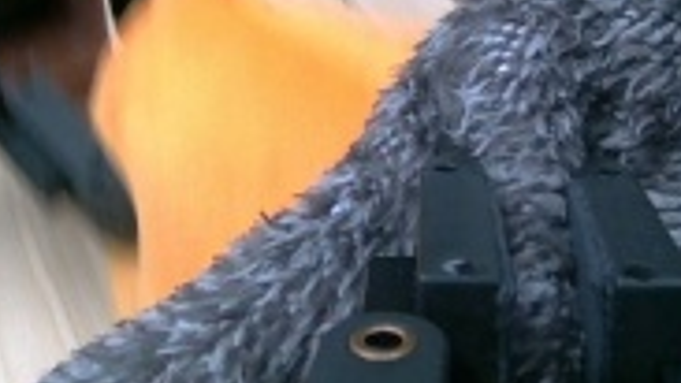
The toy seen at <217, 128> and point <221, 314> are 0.07m apart.
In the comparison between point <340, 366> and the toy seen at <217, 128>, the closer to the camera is point <340, 366>.
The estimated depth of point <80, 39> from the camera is 0.25m.
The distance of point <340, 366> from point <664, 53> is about 0.05m.
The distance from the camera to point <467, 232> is 0.08m.
